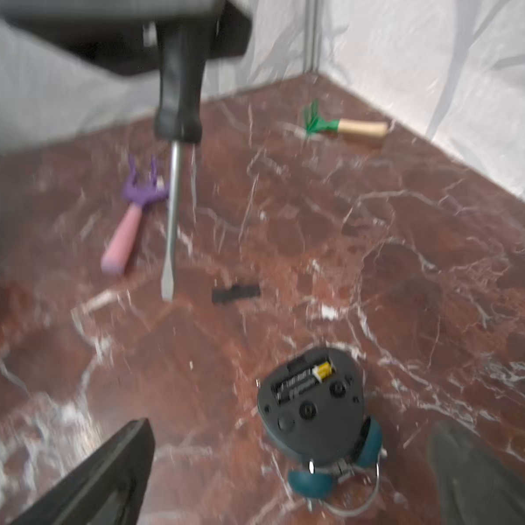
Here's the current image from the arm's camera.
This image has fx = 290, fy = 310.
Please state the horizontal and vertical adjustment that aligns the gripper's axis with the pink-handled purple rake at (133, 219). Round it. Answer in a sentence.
It's 22 cm left and 4 cm down.

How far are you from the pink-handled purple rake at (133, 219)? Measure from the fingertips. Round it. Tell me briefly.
Close to 39 cm.

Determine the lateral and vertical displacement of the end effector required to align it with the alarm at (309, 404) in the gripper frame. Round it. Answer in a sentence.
The gripper should go 2 cm right and 11 cm down.

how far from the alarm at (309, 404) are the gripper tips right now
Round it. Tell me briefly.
15 cm from the fingertips.

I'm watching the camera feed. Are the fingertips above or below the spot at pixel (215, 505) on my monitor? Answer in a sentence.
In the camera image, the fingertips are above the spot at pixel (215, 505).

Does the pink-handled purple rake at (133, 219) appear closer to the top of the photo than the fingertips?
Yes.

